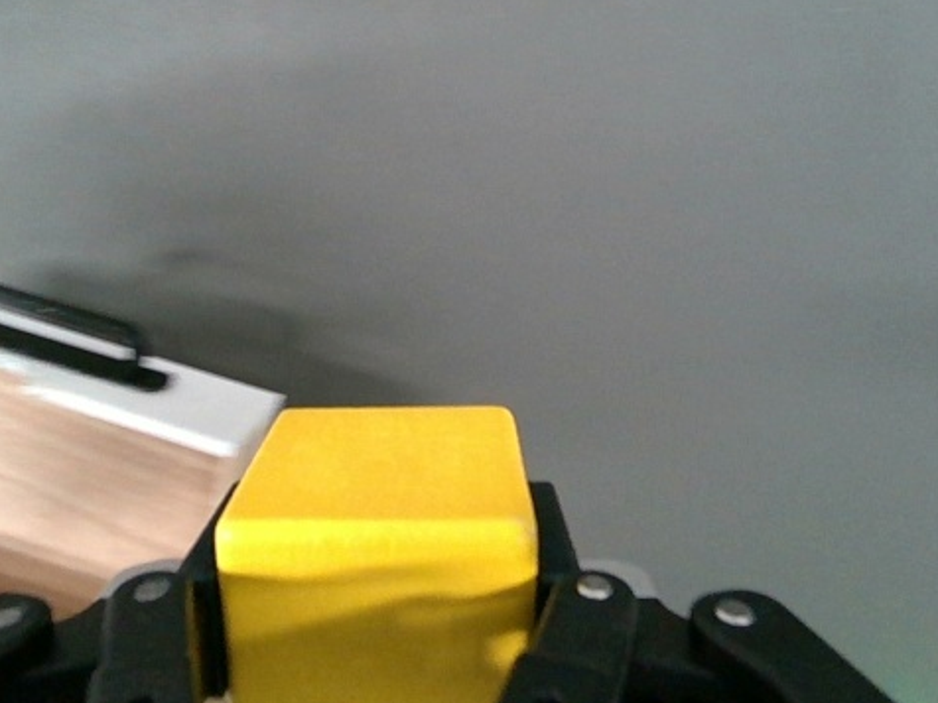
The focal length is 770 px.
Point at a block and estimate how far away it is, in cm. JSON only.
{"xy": [375, 534], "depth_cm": 11.2}
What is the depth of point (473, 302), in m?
0.583
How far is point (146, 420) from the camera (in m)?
0.447
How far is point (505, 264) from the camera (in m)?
0.572
